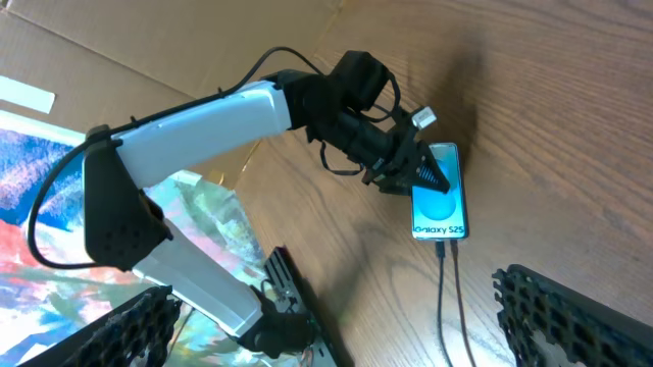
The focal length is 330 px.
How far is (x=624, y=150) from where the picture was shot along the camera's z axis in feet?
1.150

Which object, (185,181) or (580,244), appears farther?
(185,181)

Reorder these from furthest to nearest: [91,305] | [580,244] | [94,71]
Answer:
1. [91,305]
2. [94,71]
3. [580,244]

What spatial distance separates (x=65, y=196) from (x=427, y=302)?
0.900 m

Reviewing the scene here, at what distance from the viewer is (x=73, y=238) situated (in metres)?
0.905

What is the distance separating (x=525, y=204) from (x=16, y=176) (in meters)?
1.028

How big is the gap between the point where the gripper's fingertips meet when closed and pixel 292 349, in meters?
0.488

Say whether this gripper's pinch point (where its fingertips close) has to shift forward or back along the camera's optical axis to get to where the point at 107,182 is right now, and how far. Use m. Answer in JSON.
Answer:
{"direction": "forward", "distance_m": 0.197}

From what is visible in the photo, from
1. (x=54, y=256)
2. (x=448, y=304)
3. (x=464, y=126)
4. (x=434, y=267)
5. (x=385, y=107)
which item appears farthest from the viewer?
(x=54, y=256)

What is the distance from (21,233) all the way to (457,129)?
105.3 cm

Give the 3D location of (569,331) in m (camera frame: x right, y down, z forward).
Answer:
(0.050, 0.030, 0.066)

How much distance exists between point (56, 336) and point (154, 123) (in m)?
1.133

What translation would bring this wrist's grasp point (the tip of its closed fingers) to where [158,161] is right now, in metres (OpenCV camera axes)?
(-0.162, -0.055, 0.229)

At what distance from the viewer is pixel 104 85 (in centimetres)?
74.0

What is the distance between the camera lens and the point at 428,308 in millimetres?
457

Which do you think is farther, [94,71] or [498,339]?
[94,71]

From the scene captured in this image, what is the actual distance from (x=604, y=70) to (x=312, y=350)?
0.564m

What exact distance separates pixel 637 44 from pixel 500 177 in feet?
0.666

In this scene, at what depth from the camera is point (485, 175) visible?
0.454m

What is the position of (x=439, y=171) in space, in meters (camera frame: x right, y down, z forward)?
(0.159, -0.014, 0.455)

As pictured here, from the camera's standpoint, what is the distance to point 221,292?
416 millimetres

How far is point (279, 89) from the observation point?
0.362 m

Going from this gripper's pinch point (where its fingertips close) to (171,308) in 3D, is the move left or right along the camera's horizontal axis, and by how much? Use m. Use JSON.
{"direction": "left", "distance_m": 0.044}

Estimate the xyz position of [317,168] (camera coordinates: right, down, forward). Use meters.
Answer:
(-0.012, -0.029, 0.734)

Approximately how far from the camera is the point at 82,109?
0.747 meters

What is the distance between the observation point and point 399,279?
1.652 feet
